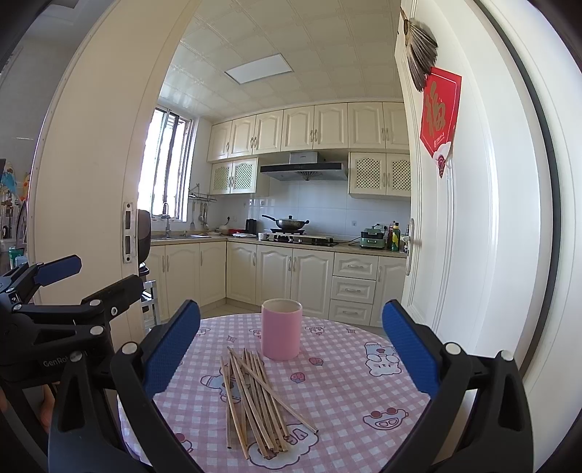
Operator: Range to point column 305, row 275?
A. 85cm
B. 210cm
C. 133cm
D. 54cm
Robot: B
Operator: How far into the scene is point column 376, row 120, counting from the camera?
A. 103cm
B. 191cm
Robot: B
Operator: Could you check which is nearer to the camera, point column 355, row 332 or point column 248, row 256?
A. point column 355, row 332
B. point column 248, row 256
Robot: A
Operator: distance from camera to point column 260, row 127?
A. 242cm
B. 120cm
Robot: A
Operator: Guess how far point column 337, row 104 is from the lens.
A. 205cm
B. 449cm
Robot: A
